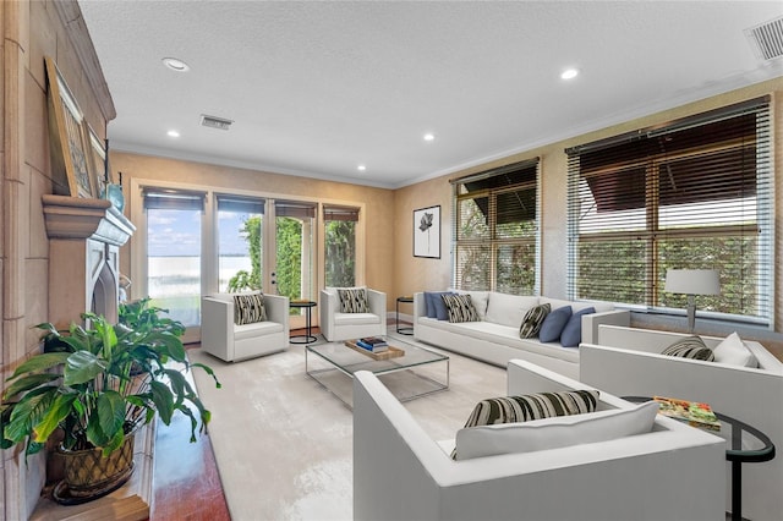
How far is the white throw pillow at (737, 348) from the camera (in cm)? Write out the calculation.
Opposite edges: (713, 361), (758, 361)
Physical size ≈ 24.6 cm
Apparent size = 758 - 713 = 45 px
Focal length ≈ 360 px
Distance from the camera = focal length * physical size / apparent size = 360 * 24.6 / 45 = 196.8 cm
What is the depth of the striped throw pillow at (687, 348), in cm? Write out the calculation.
Opposite edges: (662, 351), (714, 358)
Physical size ≈ 30.9 cm
Apparent size = sqrt((714 - 662)^2 + (358 - 351)^2) = 52 px
Distance from the camera = focal length * physical size / apparent size = 360 * 30.9 / 52 = 213.9 cm
